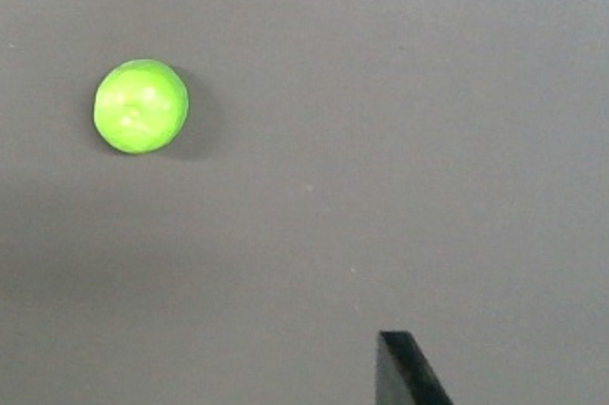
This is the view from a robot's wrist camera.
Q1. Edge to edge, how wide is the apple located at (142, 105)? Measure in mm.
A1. Approximately 78 mm

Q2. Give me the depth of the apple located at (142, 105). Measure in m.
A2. Approximately 0.532 m

